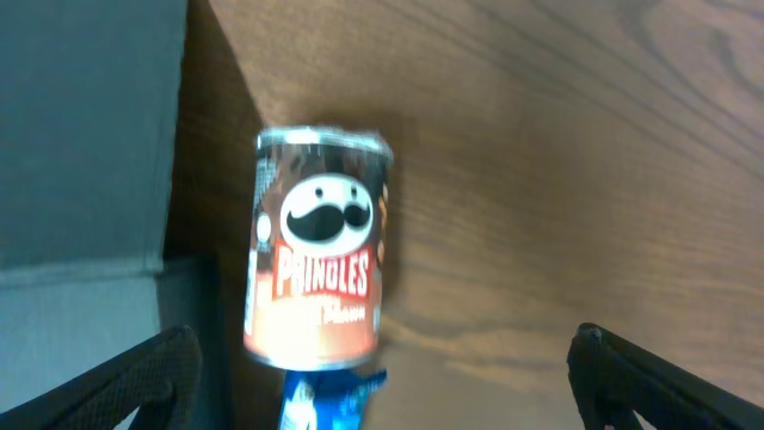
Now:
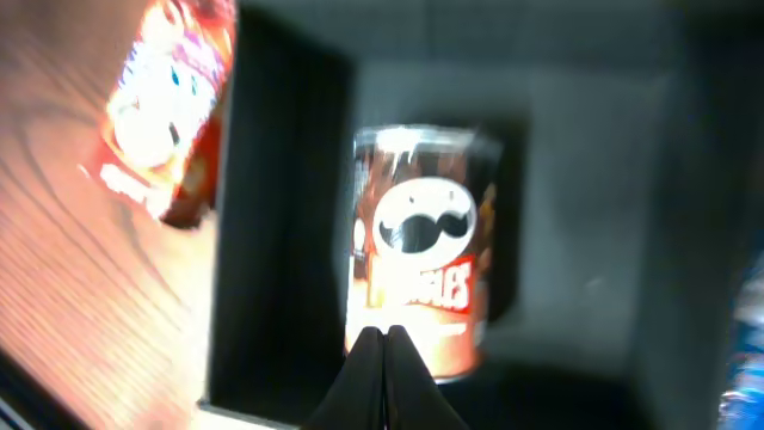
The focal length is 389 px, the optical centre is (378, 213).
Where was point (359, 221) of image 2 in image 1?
moved
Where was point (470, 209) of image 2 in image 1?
moved
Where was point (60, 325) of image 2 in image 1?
out of view
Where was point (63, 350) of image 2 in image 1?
out of view
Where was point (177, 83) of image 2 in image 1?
out of view
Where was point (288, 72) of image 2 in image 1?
out of view
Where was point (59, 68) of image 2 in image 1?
out of view
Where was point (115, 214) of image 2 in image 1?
out of view
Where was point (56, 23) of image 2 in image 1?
out of view
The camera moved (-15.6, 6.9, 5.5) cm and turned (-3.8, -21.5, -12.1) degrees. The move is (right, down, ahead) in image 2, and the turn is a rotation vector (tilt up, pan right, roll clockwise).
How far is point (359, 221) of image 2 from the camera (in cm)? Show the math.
Match in image 1: it moved, so can't triangulate
Depth by eye: about 16.9 cm
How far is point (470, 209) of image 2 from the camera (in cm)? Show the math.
Match in image 1: it moved, so can't triangulate
Depth by eye: about 16.3 cm
